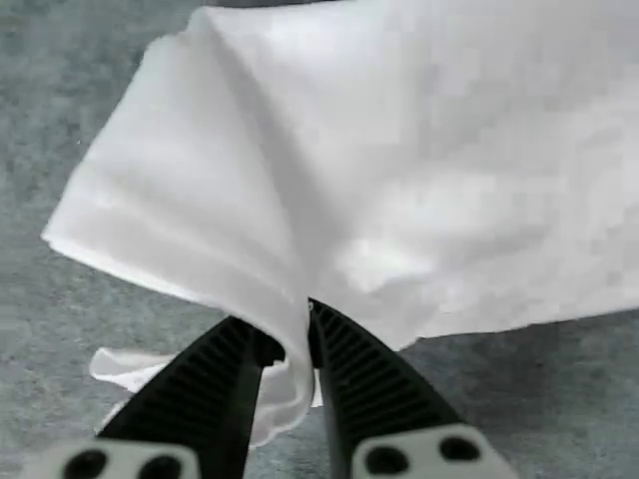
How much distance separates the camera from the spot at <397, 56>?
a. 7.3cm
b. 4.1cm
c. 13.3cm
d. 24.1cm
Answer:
c
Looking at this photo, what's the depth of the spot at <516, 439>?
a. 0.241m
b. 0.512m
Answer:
a
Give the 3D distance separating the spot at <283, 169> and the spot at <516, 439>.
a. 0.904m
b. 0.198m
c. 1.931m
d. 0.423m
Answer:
b
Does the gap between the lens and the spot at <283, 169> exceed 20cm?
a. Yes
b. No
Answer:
b
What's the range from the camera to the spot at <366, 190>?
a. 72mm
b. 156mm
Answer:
b
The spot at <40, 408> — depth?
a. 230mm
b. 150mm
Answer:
a
